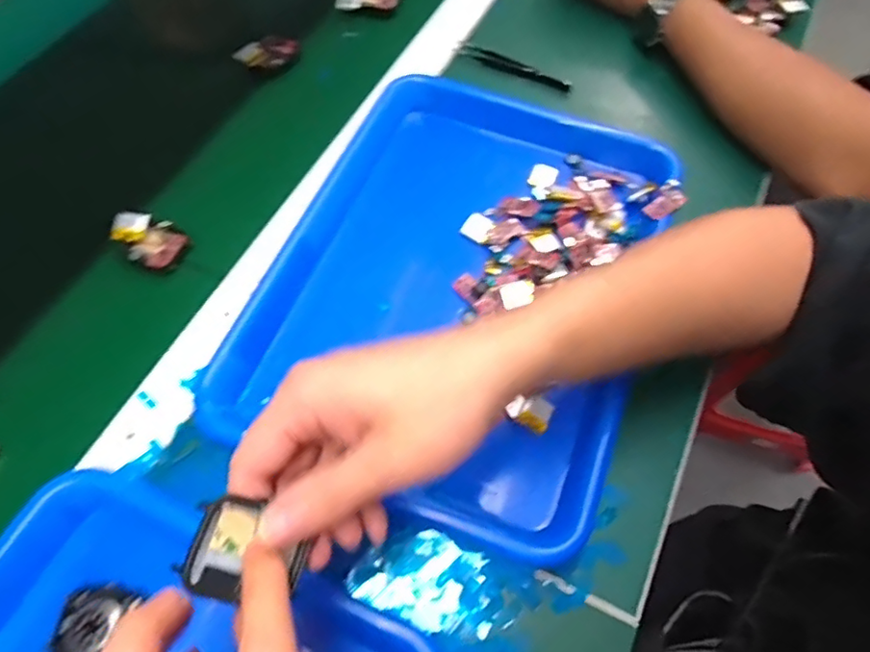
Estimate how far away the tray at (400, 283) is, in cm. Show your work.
Edge pixels: (553, 111), (397, 511)
True size across the view ≈ 30.4 cm
Size in pixels = √((553 − 397)² + (511 − 111)²) = 429 px
Focal length ≈ 570 px
Depth = focal length × true size / size in pixels = 570 × 30.4 / 429 = 40.4 cm
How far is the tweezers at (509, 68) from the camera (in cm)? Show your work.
Edge pixels: (460, 47), (571, 88)
True size across the view ≈ 10.9 cm
Size in pixels = √((571 − 460)² + (88 − 47)²) = 118 px
Depth = focal length × true size / size in pixels = 570 × 10.9 / 118 = 52.7 cm
